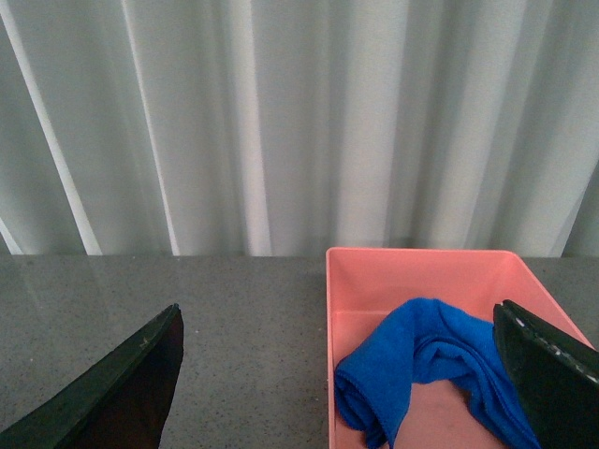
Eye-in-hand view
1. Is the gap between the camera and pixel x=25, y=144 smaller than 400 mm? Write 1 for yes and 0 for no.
0
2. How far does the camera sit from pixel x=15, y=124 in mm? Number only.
609
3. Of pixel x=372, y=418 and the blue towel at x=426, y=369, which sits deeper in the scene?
blue towel at x=426, y=369
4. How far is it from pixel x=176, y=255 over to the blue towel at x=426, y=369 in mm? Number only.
483
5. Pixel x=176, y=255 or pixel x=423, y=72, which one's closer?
pixel x=423, y=72
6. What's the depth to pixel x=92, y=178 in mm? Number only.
627
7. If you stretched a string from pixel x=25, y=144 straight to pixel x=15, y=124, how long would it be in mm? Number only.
35
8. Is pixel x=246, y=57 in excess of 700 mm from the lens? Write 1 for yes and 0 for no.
0
